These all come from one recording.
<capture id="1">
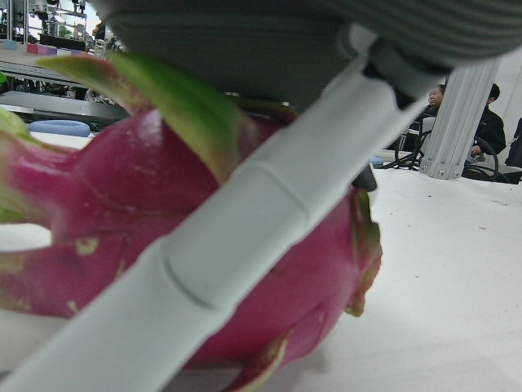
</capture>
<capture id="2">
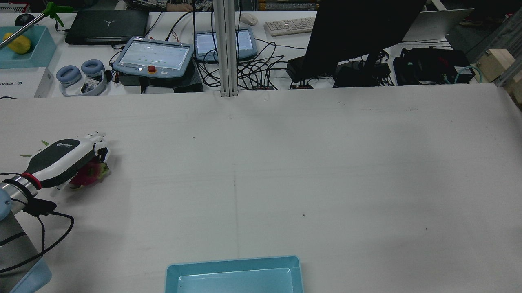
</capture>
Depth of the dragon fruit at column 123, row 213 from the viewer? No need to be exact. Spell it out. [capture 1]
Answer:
Nine centimetres
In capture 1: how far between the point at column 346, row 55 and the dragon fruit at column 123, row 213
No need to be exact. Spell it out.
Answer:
Six centimetres
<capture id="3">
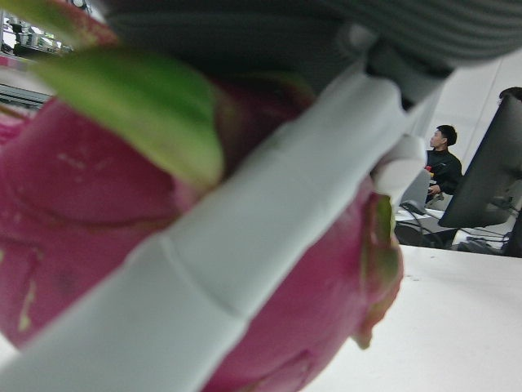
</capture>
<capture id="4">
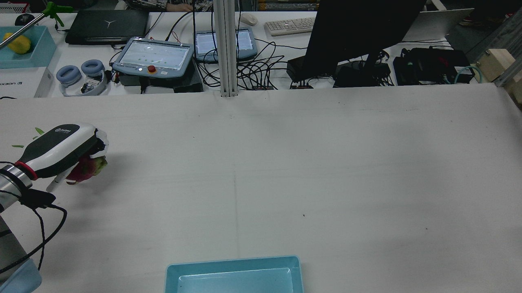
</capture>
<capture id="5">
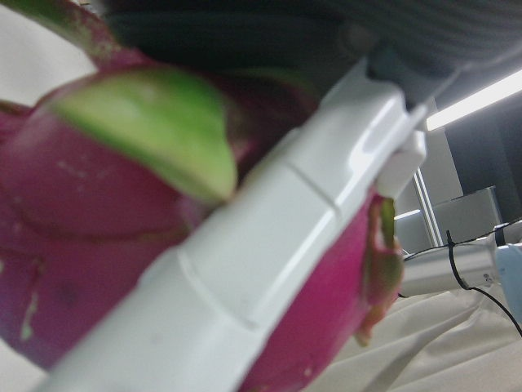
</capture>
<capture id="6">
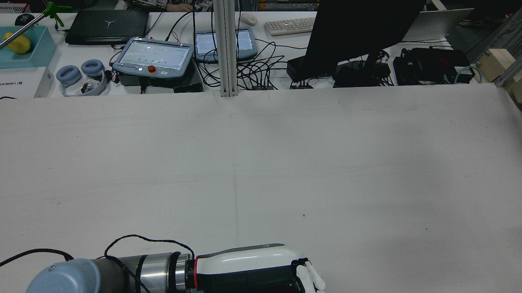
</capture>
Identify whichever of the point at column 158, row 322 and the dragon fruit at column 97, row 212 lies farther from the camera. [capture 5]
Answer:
The dragon fruit at column 97, row 212
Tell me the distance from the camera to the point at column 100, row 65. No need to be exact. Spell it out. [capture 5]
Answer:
Nine centimetres
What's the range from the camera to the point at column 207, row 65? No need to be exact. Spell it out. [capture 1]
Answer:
Nine centimetres
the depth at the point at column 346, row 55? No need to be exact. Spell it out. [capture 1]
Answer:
Eight centimetres
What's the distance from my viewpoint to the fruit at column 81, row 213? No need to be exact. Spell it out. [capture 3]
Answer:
Eight centimetres
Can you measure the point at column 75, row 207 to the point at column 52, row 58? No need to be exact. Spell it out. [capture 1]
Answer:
Seven centimetres
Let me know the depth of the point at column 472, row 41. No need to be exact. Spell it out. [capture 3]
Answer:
Six centimetres
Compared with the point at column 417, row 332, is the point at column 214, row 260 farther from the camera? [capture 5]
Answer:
No
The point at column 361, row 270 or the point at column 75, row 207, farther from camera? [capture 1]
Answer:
The point at column 361, row 270
